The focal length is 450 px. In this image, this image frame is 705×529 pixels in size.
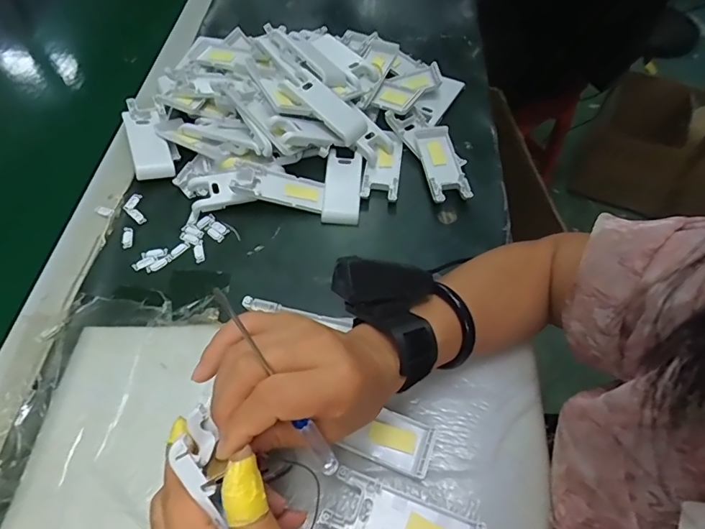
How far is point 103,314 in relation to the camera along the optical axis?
0.399m

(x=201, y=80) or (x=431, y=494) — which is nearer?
(x=431, y=494)

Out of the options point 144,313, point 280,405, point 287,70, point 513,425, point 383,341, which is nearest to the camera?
point 280,405

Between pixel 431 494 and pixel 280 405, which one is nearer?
pixel 280 405

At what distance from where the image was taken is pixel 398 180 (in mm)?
496

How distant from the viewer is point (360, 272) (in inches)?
12.21

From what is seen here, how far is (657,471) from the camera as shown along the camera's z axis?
0.249 m

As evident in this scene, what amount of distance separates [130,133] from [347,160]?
0.784 ft

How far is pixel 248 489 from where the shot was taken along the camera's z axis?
21.8 cm

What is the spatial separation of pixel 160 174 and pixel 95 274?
127mm

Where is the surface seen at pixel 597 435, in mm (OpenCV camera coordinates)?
(154, 108, 285)

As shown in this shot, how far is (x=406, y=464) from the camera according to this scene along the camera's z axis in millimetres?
333

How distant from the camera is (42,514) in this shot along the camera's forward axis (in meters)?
0.305

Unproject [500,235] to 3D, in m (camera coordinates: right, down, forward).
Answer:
(0.150, -0.029, 0.459)

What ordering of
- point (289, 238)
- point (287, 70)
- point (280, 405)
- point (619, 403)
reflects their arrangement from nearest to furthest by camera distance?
point (280, 405)
point (619, 403)
point (289, 238)
point (287, 70)

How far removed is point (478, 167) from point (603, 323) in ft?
0.799

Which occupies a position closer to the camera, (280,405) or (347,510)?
(280,405)

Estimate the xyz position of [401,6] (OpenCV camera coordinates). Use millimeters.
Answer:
(82, -435, 763)

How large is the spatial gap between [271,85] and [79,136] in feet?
1.308

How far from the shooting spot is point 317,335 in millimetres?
251

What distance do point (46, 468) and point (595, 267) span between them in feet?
1.315

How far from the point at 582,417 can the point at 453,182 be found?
0.273 metres

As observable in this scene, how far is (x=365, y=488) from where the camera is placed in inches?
12.70
